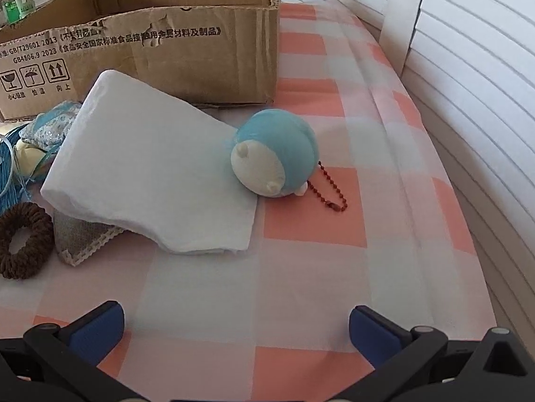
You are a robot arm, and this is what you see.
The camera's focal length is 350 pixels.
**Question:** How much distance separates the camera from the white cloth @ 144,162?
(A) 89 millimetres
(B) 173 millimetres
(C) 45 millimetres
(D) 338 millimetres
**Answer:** (B) 173 millimetres

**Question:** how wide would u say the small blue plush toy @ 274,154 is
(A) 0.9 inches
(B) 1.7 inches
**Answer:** (B) 1.7 inches

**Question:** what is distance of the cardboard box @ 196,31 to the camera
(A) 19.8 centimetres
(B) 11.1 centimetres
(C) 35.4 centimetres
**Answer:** (A) 19.8 centimetres

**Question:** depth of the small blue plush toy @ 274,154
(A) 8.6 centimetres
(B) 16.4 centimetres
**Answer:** (B) 16.4 centimetres

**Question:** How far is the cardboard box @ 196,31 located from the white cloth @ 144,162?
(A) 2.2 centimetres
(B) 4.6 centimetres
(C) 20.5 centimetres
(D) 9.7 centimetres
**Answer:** (D) 9.7 centimetres

